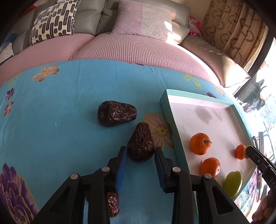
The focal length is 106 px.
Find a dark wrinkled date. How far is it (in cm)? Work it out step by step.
Location: (140, 143)
Endpoints: (127, 145), (152, 138)
Apparent size = √((152 − 127)² + (145 − 138)²) = 26 px
Physical size ≈ 3.1 cm
Depth = focal length × physical size ÷ apparent size = 106 × 3.1 ÷ 26 = 12.6 cm
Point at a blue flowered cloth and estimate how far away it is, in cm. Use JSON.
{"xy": [69, 120], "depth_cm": 13.3}
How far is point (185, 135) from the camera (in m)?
0.168
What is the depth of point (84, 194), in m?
0.060
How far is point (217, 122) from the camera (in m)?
0.216
